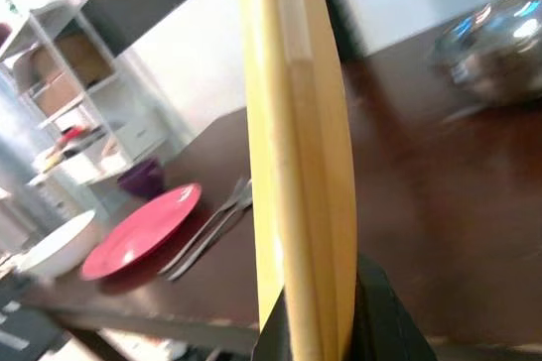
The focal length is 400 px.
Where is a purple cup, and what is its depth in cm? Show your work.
Pixel: (143, 180)
Opposite edges: (127, 192), (162, 171)
Size in pixels = √((162 - 127)² + (192 - 171)²) = 41 px
Physical size ≈ 7.6 cm
Distance = focal length × physical size / size in pixels = 400 × 7.6 / 41 = 74.1 cm
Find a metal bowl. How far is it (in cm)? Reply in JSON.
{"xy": [509, 58], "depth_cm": 30.3}
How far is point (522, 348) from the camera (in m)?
0.180
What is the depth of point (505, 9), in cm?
36.3
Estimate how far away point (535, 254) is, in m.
0.215
